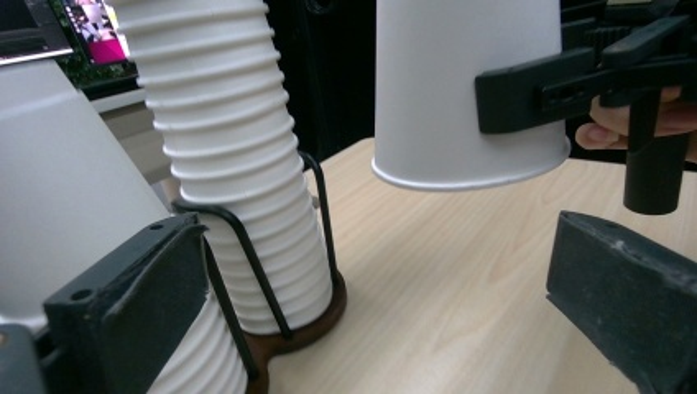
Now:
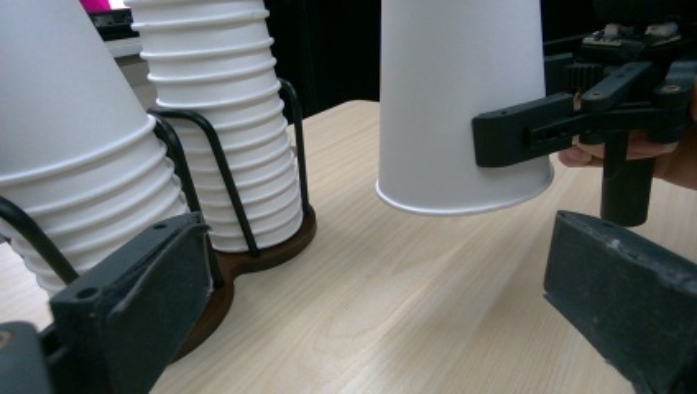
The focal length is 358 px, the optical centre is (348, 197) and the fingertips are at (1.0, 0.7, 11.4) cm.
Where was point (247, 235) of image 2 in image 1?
[278, 317]
